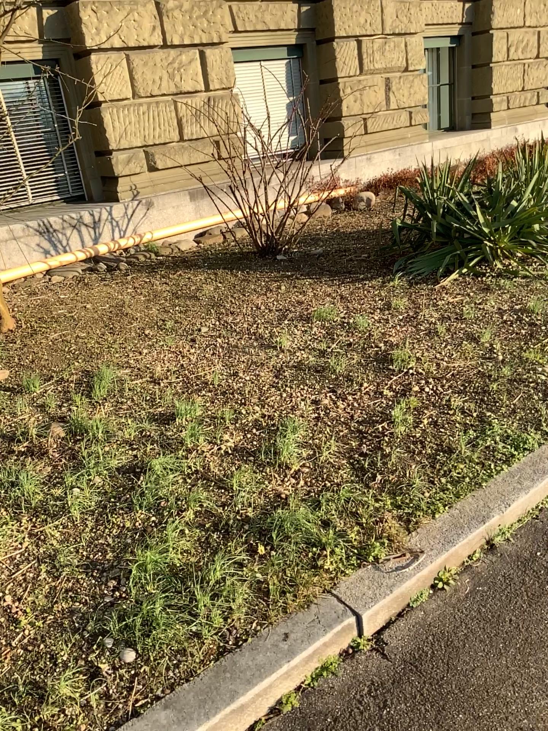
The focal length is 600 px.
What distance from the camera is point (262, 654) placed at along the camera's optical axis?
169cm

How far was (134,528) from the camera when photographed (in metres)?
2.24

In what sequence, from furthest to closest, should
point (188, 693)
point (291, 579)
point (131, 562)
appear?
point (131, 562) > point (291, 579) > point (188, 693)

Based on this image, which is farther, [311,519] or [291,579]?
[311,519]

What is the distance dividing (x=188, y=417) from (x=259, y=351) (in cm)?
92

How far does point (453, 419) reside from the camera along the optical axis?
276 centimetres

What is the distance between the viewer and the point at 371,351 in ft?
11.7

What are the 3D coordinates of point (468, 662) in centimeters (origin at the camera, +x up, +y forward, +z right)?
(-86, 171, 55)

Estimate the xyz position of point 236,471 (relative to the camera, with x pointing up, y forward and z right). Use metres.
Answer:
(-0.47, 2.48, -0.15)

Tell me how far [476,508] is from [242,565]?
34.7 inches

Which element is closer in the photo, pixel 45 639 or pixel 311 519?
pixel 45 639

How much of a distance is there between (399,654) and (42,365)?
2.67 m

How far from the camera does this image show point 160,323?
4242 millimetres

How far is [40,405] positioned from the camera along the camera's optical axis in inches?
123

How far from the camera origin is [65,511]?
7.72 ft

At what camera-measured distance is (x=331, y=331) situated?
3914mm

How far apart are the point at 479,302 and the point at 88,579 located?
3129 mm

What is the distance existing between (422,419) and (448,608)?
3.38 feet

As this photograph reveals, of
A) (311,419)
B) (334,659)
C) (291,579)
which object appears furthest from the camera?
(311,419)

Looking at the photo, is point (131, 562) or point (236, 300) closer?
point (131, 562)

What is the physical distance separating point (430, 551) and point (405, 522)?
159 millimetres

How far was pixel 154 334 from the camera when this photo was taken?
4047mm

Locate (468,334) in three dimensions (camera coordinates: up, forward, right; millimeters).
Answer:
(142, 3656, 1182)
